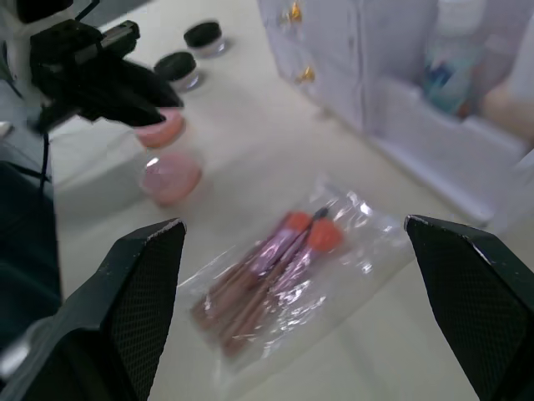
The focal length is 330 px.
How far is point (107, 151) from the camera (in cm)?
36.9
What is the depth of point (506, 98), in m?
0.157
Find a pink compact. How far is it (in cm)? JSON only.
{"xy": [171, 175], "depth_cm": 29.0}
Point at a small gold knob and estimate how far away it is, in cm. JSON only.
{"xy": [309, 75], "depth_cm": 28.4}
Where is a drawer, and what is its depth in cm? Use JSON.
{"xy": [335, 88], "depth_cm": 26.1}
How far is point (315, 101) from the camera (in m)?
0.312
